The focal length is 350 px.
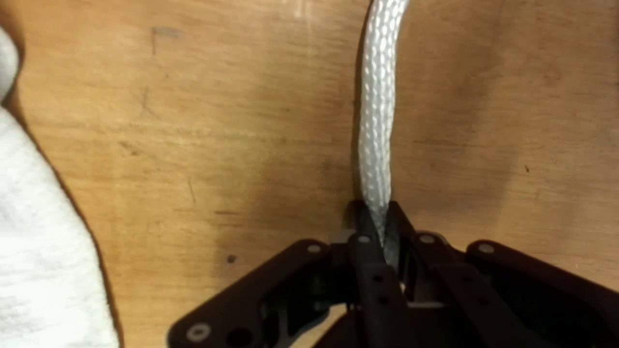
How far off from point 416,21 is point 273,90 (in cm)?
6.6

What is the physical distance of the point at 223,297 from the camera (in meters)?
0.096

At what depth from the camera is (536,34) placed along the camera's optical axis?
154 millimetres

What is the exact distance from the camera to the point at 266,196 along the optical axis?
0.166 m

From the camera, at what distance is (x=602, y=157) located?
0.565 ft

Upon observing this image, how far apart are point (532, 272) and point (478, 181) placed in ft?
0.232

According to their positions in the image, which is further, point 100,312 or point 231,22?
point 100,312

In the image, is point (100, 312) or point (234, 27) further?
point (100, 312)

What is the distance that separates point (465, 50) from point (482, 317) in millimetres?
116

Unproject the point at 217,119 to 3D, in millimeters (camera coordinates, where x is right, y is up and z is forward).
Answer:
(-41, 25, 154)

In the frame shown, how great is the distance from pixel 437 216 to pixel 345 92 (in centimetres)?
7.7

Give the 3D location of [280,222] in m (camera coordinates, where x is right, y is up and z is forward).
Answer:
(-0.015, -0.022, 0.170)

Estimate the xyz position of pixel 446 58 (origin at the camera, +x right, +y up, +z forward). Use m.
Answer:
(0.059, 0.051, 0.154)

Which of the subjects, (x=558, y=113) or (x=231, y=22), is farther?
(x=558, y=113)

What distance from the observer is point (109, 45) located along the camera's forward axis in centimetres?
14.3

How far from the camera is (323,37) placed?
0.148m

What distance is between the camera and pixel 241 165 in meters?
0.161

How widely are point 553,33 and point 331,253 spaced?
13.6 centimetres

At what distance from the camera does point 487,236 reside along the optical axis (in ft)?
0.589

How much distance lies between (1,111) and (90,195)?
0.151 ft

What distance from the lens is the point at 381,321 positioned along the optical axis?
3.15 inches
